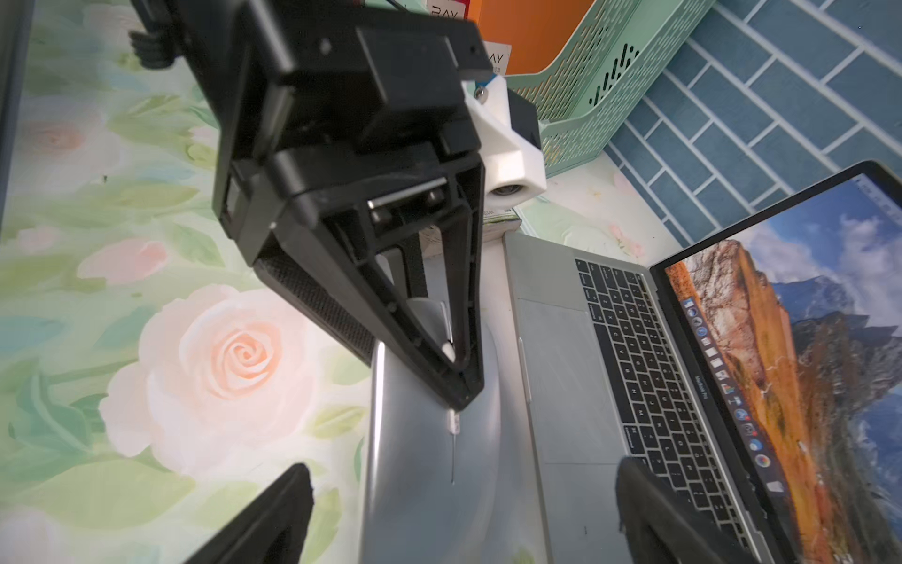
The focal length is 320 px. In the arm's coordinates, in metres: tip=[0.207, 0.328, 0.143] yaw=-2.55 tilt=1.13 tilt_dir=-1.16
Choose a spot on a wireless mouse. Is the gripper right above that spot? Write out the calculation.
Wireless mouse: at (430, 464)
Spot straight below the gripper: (436, 481)
Offset right in the image ≈ -0.003 m
Offset up in the image ≈ 0.004 m
Image right, in the arm's axes = (cos(yaw), sin(yaw)) = (cos(-2.55), sin(-2.55)) = (-0.830, -0.558)
Image up, in the arm's axes = (-sin(yaw), cos(yaw)) = (0.558, -0.830)
Move = offset right · image right + offset up · image up = -0.003 · (-0.830, -0.558) + 0.004 · (0.558, -0.830) = (0.005, -0.002) m
Target = tip + move = (0.207, 0.328) + (0.005, -0.002) = (0.212, 0.326) m
Length of the move = √(0.005² + (-0.002)²) = 0.005 m
Lined up (within 0.02 m)? 0.005 < 0.02, so yes
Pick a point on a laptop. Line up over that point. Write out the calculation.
Laptop: at (561, 342)
Spot straight below the gripper: (436, 481)
Offset right in the image ≈ 0.155 m
Offset up in the image ≈ 0.131 m
Image right, in the arm's axes = (cos(yaw), sin(yaw)) = (cos(-2.55), sin(-2.55)) = (-0.830, -0.558)
Image up, in the arm's axes = (-sin(yaw), cos(yaw)) = (0.558, -0.830)
Move = offset right · image right + offset up · image up = 0.155 · (-0.830, -0.558) + 0.131 · (0.558, -0.830) = (-0.056, -0.195) m
Target = tip + move = (0.207, 0.328) + (-0.056, -0.195) = (0.151, 0.133) m
Length of the move = √((-0.056)² + (-0.195)²) = 0.203 m
Lined up to begin with (within 0.02 m)? 0.203 ≥ 0.02, so no
